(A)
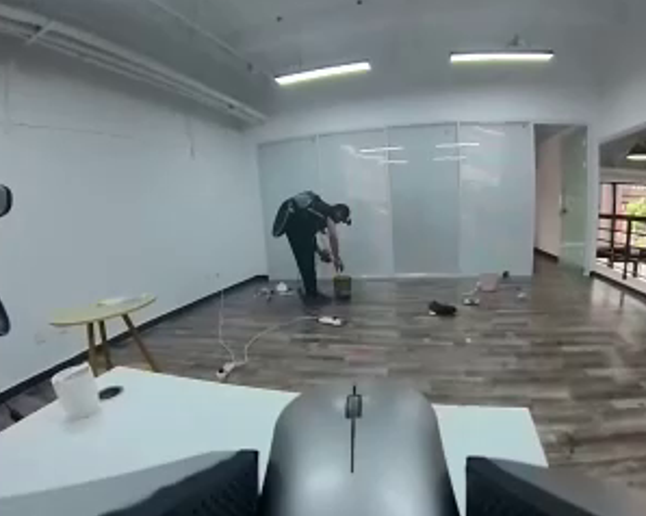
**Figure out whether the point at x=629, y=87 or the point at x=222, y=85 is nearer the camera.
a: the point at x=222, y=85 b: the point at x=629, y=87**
b

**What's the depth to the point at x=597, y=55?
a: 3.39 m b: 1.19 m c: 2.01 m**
a

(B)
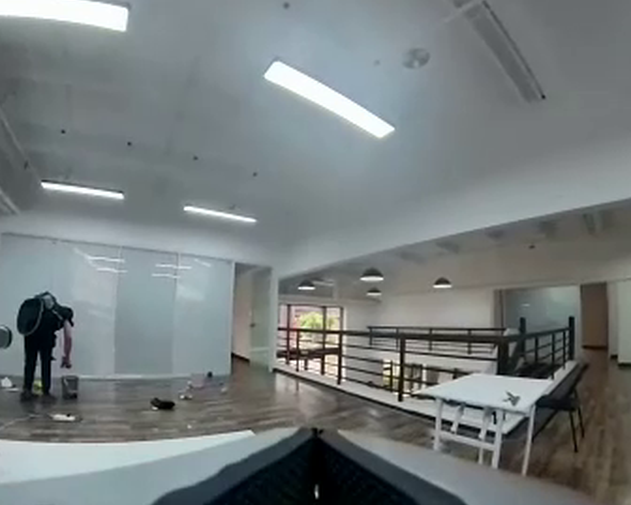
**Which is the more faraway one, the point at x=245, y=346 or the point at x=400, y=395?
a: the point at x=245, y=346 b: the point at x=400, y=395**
a

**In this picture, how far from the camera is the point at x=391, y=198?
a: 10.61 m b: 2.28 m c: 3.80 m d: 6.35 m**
c

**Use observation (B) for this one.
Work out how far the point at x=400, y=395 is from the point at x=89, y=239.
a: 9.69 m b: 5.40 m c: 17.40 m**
b

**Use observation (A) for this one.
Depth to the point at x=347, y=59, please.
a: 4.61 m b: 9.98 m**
a

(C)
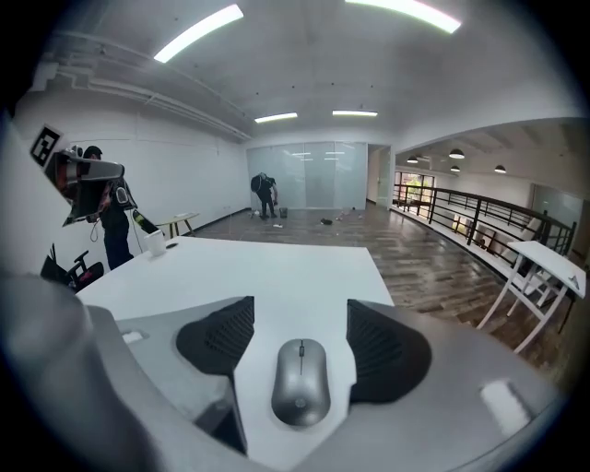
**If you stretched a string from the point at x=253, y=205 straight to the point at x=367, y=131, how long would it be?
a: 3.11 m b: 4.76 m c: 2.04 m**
b

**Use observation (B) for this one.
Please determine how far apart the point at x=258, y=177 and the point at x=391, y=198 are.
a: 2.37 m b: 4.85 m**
a

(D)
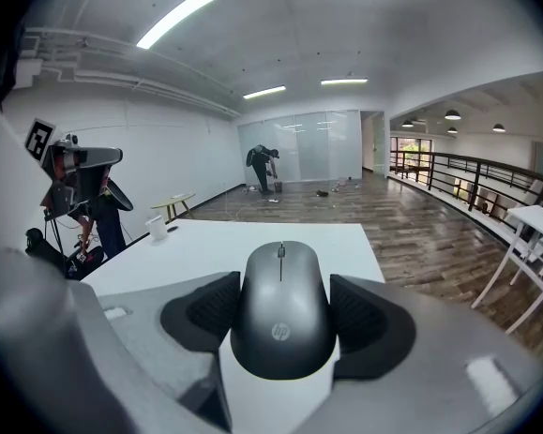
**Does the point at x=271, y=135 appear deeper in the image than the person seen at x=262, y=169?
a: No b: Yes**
b

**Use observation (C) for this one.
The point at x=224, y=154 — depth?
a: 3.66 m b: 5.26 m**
a

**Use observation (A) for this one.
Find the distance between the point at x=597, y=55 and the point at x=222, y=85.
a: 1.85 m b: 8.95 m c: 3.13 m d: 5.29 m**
d

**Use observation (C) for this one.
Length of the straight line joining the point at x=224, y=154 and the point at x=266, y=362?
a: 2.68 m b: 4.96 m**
b

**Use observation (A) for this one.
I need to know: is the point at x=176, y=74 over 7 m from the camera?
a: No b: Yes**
a

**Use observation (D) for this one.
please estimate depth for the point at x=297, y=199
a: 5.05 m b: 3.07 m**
b

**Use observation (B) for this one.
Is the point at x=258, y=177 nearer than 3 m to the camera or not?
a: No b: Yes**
a

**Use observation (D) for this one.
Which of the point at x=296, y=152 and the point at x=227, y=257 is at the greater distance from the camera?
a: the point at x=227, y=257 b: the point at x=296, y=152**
b

